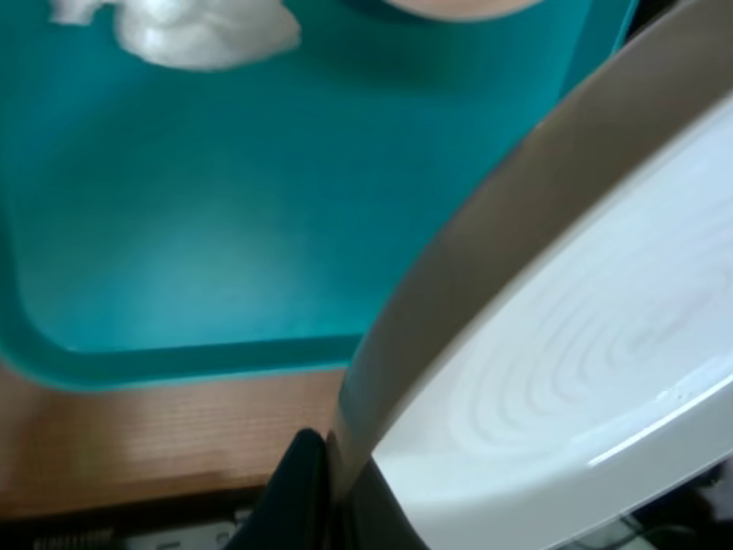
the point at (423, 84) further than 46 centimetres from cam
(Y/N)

N

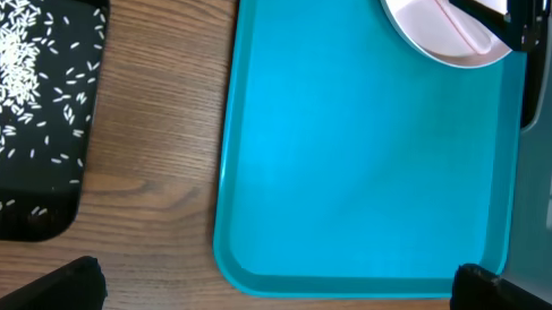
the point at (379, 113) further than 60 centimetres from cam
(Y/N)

N

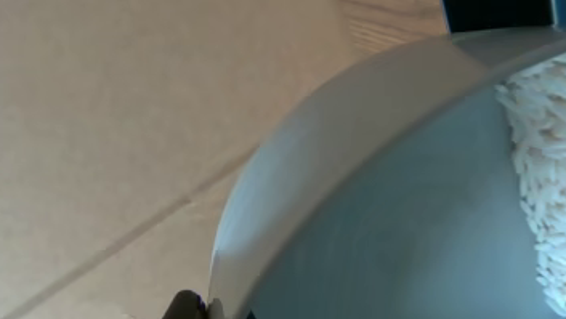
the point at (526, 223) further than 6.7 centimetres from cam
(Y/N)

Y

